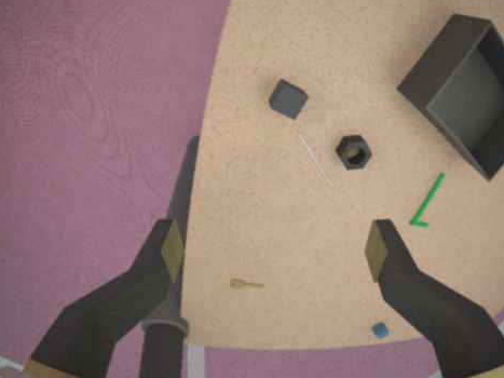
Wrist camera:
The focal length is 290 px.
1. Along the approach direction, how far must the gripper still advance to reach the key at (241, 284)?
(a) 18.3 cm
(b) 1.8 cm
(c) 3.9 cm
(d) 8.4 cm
a
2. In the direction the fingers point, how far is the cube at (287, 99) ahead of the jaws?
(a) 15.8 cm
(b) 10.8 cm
a
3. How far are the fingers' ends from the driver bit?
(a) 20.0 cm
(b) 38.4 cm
a
